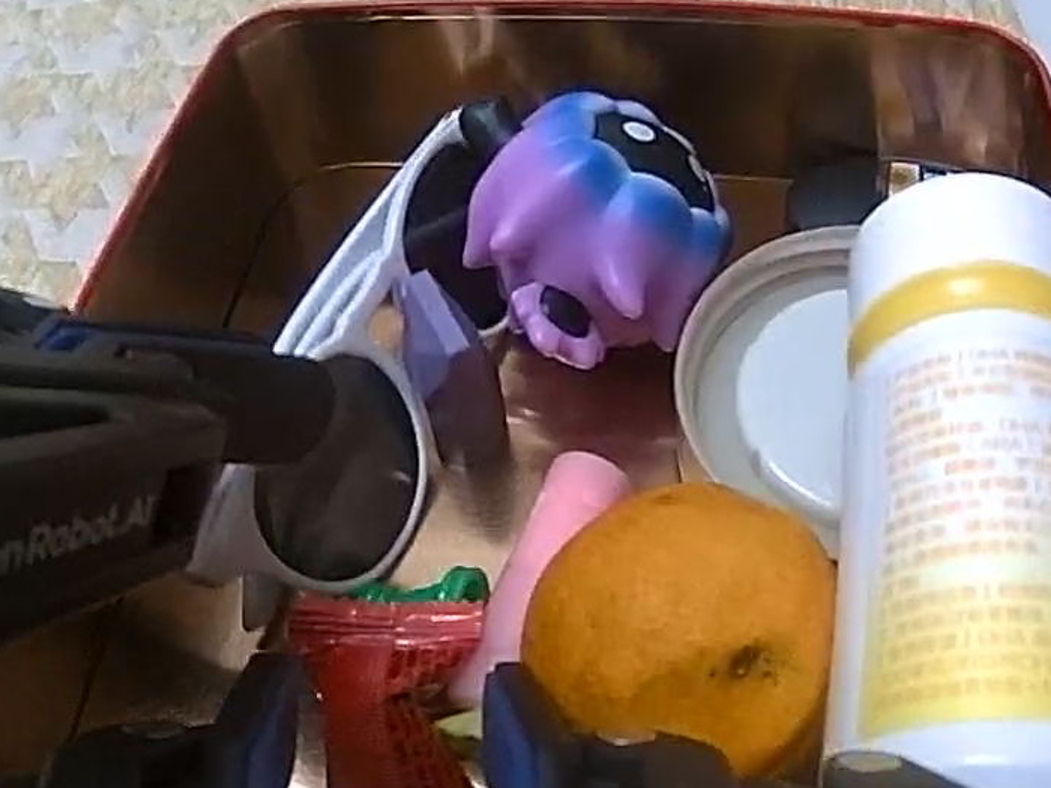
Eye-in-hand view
Operator: Can you tell me if the purple toy is too wide for a gripper that opens to 0.085 m? Reply YES or NO.
Robot: NO
Operator: To get to the purple toy, must the round lid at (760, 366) move right or left in the picture?
Robot: left
Operator: Vertically in the image, from the round lid to the purple toy: up or down?
Robot: up
